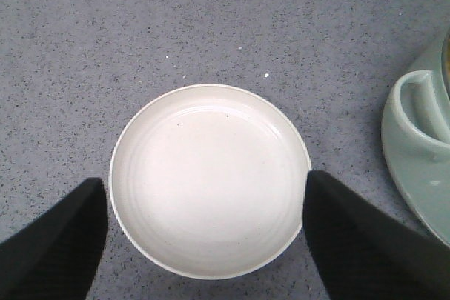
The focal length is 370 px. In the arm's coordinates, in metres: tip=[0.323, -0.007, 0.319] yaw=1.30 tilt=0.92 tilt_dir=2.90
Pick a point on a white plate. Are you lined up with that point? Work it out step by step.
White plate: pixel (210, 163)
Spot straight below the gripper: (205, 276)
Error right in the picture ≈ 0.005 m
Error up in the picture ≈ 0.107 m
Picture right, in the arm's axes = (cos(yaw), sin(yaw)) = (cos(1.30), sin(1.30)) = (0.267, 0.964)
Picture up, in the arm's axes = (-sin(yaw), cos(yaw)) = (-0.964, 0.267)
Move = error right × picture right + error up × picture up = 0.005 × (0.267, 0.964) + 0.107 × (-0.964, 0.267) = (-0.102, 0.033) m
New position = tip + move = (0.323, -0.007) + (-0.102, 0.033) = (0.221, 0.026) m
Distance to move = √((-0.102)² + 0.033²) = 0.107 m
Lined up (within 0.02 m)? 0.107 ≥ 0.02, so no
